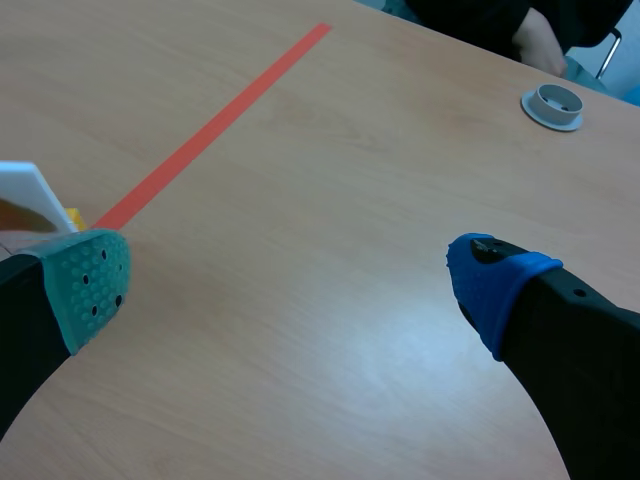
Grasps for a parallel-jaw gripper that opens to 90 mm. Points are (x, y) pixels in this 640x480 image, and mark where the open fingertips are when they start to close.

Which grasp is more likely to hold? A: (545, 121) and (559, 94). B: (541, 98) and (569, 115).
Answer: A

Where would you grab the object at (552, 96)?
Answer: [[523, 91], [582, 123]]

